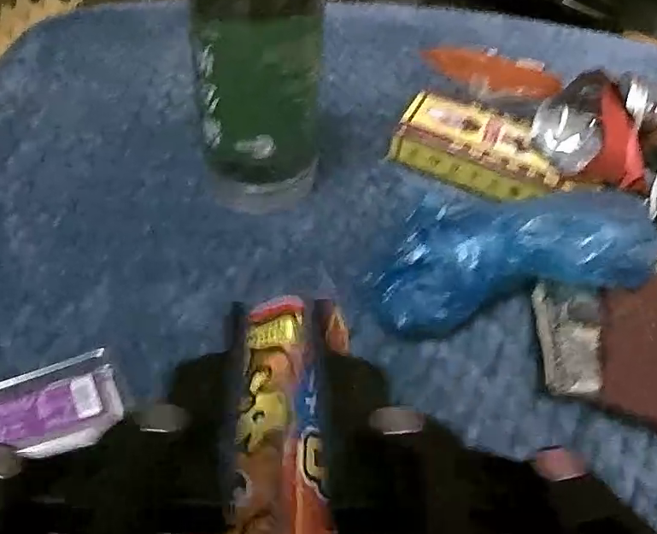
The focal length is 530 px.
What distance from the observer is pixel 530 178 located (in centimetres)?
25.7

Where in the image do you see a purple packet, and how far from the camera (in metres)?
(30,411), 0.154 metres

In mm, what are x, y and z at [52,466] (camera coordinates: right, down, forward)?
(-40, 32, 68)

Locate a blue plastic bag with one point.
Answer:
(500,261)

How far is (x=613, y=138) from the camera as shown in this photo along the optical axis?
0.237m

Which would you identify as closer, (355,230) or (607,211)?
(607,211)

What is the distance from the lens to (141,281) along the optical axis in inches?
8.35

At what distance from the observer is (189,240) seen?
23.1cm

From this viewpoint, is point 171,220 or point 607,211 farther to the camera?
point 171,220

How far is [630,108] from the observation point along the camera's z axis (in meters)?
0.284

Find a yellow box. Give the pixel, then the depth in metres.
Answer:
(474, 146), 0.268 metres

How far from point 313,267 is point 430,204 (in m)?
0.057

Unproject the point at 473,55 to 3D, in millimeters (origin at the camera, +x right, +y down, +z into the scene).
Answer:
(85, -117, 276)

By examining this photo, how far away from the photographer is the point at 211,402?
0.086 meters

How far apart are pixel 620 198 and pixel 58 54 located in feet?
1.244

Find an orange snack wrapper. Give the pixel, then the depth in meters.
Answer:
(282, 466), 0.098 meters

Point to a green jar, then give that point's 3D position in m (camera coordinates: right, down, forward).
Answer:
(261, 82), at (-0.026, -0.073, 0.199)

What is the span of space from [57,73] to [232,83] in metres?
0.198

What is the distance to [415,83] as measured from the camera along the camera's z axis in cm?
34.0

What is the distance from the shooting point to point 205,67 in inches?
7.85

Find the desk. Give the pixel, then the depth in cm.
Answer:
[73, 227], 22.5 cm

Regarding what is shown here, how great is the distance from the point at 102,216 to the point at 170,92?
11.1cm

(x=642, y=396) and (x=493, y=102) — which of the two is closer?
(x=642, y=396)
